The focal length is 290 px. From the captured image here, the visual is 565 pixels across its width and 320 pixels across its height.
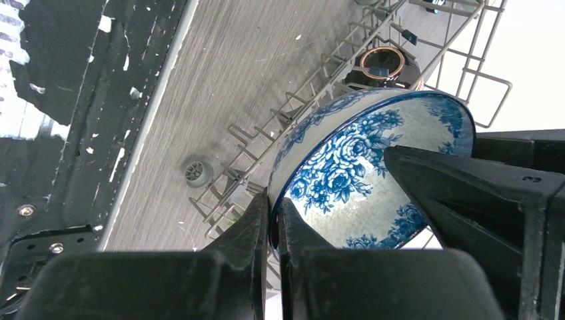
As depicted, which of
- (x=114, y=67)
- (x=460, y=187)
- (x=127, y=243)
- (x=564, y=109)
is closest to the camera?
(x=460, y=187)

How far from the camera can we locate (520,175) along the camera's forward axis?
0.365 feet

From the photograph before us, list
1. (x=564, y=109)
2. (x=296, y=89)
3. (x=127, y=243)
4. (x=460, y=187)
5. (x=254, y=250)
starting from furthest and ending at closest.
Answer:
(x=564, y=109) → (x=296, y=89) → (x=127, y=243) → (x=460, y=187) → (x=254, y=250)

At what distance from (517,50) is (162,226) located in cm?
87.4

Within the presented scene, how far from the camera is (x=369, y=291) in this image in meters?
0.03

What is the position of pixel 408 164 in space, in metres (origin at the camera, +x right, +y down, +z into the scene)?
(0.070, 0.000, 0.156)

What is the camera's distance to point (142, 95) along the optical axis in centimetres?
27.3

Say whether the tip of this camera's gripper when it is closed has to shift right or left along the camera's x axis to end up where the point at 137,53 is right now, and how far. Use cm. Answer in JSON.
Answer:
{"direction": "left", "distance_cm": 12.0}

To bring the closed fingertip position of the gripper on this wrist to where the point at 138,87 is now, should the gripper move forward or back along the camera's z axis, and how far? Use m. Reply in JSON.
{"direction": "forward", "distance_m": 0.117}

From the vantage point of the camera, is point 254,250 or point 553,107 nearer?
point 254,250

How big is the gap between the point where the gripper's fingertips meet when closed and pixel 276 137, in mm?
309

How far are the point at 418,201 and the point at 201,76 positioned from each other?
0.24 metres

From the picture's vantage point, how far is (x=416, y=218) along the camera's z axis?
186mm

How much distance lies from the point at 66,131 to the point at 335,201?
23.1 centimetres

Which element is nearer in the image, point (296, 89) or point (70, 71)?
point (70, 71)

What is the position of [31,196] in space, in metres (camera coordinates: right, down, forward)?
(-0.218, 0.029, 0.251)

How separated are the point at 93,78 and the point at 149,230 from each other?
21.3 cm

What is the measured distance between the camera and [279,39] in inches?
13.78

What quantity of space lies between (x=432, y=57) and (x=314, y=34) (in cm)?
46.3

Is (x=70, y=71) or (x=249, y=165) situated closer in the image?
(x=70, y=71)

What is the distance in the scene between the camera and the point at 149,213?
0.36m

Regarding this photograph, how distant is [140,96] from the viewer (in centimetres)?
27.2

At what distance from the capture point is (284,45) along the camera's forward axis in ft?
1.19

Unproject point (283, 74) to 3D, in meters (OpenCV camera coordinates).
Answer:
(0.006, -0.121, 0.389)

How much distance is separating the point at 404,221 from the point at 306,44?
284 millimetres

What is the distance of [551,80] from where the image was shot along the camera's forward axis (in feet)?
2.15

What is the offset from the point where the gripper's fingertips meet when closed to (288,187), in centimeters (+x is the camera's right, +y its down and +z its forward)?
(0.7, -0.8, -2.9)
